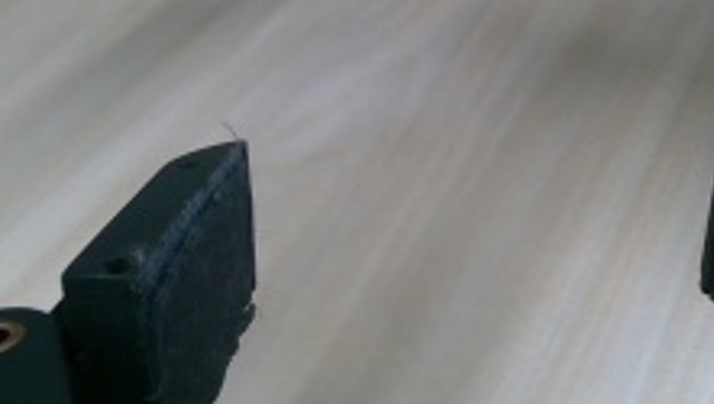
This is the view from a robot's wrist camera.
Out of the surface at x=266, y=324 and the surface at x=231, y=234, which is closer in? Answer: the surface at x=231, y=234
Estimate the camera's range to the surface at x=363, y=27. Answer: 297 millimeters
From the surface at x=376, y=176, how far is the surface at x=689, y=205? Answer: 120 millimeters
What depth would a depth sensor at the camera report for the surface at x=376, y=176? Answer: 258 millimeters
Estimate the true distance between the surface at x=159, y=50 and the surface at x=231, y=234. Answer: 215 millimeters
How far from the camera would you say the surface at x=689, y=205 is? Answer: 258 millimeters
Straight-line distance, the surface at x=363, y=27 to the surface at x=266, y=324? Answer: 136 millimeters
